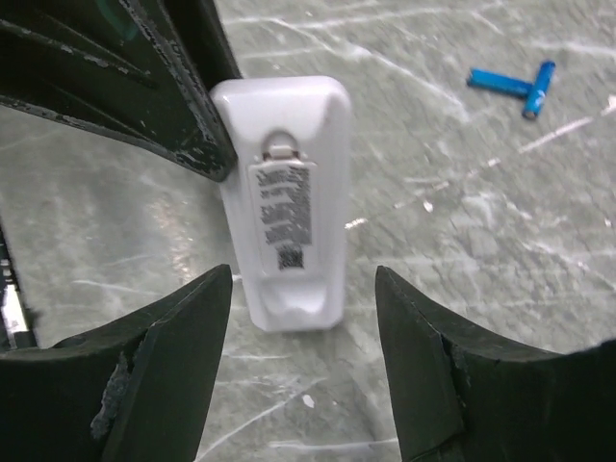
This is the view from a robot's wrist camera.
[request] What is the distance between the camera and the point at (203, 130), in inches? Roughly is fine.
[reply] 5 in or so.
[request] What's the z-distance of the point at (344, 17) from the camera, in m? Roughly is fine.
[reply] Approximately 0.28 m.
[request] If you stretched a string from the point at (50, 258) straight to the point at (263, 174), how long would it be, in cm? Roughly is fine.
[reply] That's roughly 19 cm.
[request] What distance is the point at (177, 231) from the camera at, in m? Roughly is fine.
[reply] About 0.24 m from the camera.
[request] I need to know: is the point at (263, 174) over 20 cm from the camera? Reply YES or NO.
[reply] NO
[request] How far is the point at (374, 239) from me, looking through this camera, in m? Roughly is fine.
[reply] It's roughly 0.24 m from the lens.
